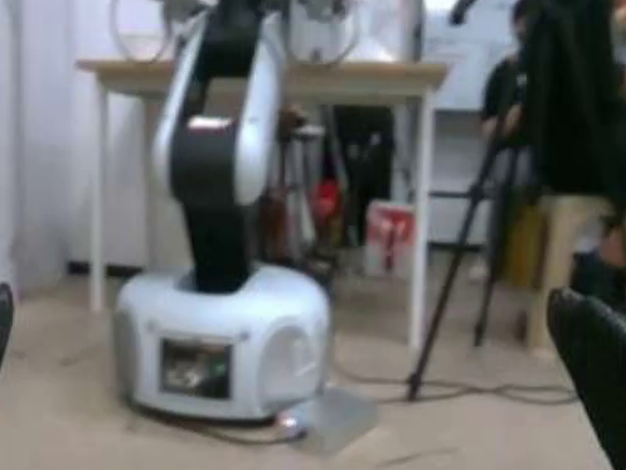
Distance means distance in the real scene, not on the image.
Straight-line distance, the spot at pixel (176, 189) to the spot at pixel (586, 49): 3.3 feet.
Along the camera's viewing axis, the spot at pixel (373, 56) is 5.8 feet out.
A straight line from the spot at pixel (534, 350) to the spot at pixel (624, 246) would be 1.1 feet long.
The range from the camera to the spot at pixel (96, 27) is 6.9 feet.
